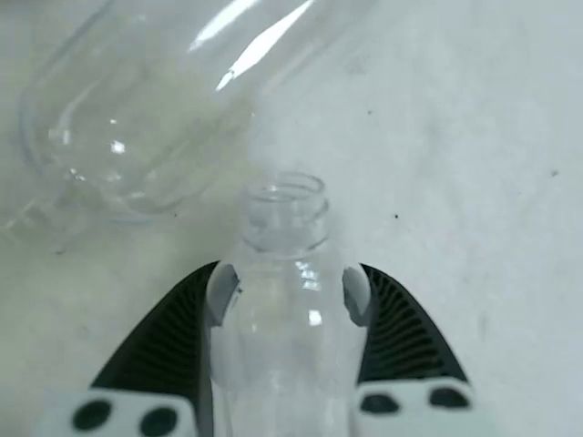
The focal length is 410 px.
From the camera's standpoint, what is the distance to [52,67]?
113 millimetres

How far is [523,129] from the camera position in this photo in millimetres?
129

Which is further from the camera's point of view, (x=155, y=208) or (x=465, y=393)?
(x=155, y=208)

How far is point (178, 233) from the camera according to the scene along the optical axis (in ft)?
0.421

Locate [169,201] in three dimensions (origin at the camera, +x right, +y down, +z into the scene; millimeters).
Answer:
(-39, -5, 125)

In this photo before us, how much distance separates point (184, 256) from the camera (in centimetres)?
13.0

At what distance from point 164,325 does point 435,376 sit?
2.50 inches

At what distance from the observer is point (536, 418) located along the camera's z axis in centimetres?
15.7

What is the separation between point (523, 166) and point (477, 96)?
28mm

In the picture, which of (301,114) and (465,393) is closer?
(465,393)

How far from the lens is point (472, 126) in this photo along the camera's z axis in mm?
127

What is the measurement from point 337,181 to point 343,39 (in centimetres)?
4.1

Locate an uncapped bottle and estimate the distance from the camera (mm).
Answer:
(283, 213), 126 mm

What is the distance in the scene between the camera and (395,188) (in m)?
0.130

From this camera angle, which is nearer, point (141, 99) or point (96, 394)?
point (96, 394)

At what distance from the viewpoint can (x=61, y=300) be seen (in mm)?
131

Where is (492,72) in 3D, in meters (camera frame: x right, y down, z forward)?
(0.058, -0.044, 0.124)

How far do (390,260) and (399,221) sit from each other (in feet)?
0.044
